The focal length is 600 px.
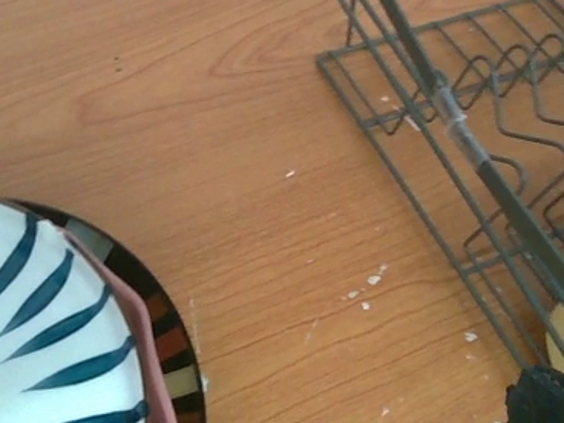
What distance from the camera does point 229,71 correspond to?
1.295 ft

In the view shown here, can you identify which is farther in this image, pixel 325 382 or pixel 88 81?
pixel 88 81

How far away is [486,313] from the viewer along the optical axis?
0.349m

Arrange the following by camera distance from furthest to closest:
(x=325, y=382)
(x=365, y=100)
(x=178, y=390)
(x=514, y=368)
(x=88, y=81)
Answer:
(x=365, y=100) > (x=88, y=81) > (x=514, y=368) > (x=325, y=382) > (x=178, y=390)

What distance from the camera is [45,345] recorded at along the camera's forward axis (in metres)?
0.237

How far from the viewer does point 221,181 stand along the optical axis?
357 mm

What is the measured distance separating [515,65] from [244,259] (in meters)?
0.252

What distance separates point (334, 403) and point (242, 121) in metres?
0.175

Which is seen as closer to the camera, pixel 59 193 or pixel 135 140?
pixel 59 193

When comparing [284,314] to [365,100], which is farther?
[365,100]

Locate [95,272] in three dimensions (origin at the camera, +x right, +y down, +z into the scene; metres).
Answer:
(-0.079, 0.026, 0.248)

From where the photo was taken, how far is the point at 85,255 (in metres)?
0.252

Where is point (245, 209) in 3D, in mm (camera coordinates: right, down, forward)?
(-22, -2, 352)

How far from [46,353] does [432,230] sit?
0.229 meters

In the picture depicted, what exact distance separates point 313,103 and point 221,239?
0.117m

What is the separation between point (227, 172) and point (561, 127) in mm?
234

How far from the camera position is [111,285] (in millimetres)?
247

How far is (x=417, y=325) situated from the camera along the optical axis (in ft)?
1.120

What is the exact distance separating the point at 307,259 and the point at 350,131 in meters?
0.096

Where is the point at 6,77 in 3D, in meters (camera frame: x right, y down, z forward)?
(-0.174, -0.085, 0.359)

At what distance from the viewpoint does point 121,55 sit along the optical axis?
0.383 m

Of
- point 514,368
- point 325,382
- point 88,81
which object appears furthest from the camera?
point 88,81

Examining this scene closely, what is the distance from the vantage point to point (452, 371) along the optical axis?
13.14 inches
